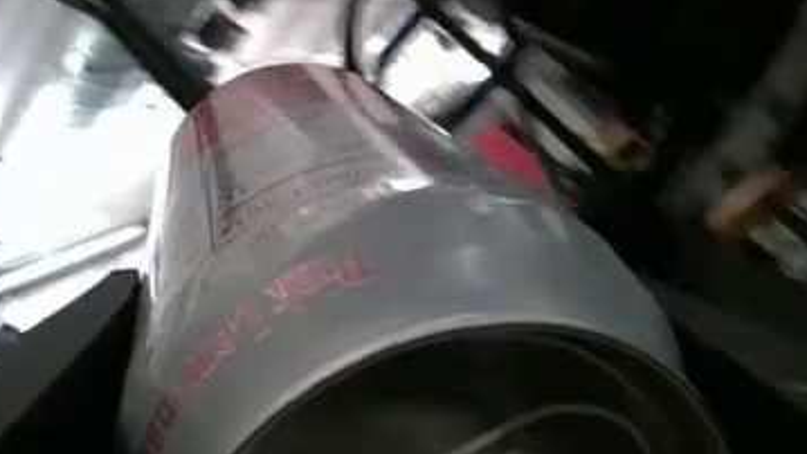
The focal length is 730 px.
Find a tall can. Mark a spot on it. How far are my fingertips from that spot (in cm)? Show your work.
Where the fingertips would meet: pixel (398, 305), depth ≈ 10.9 cm
Tall can: pixel (412, 412), depth ≈ 7.1 cm
Ahead = object depth − fingertip depth = 7.1 − 10.9 = -3.8 cm
Right of the fingertips ≈ -0.2 cm
Down from the fingertips ≈ 0.4 cm
Distance = √(ahead² + right² + down²) = √((-3.8)² + (-0.2)² + 0.4²) = 3.8 cm
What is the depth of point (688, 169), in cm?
22.6
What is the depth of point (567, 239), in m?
0.08
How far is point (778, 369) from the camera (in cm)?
7.2
